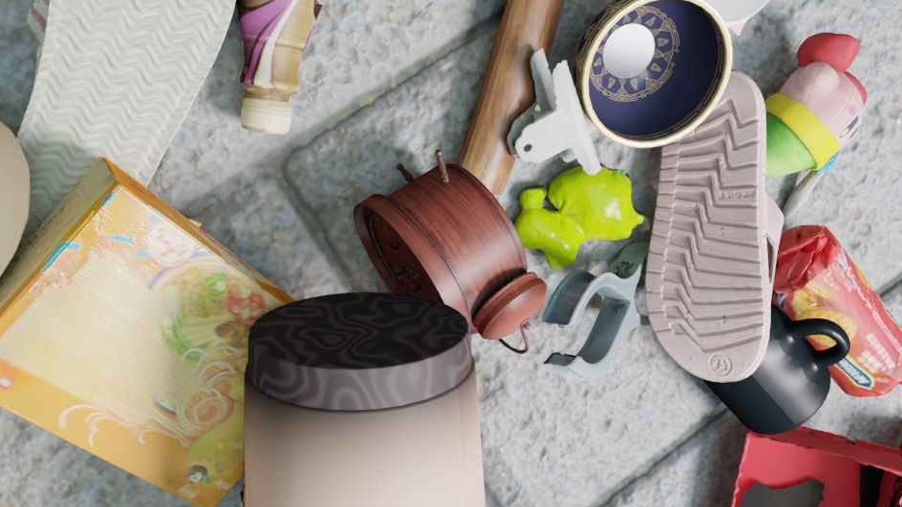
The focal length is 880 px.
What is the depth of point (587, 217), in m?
0.667
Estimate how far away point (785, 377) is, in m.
0.677
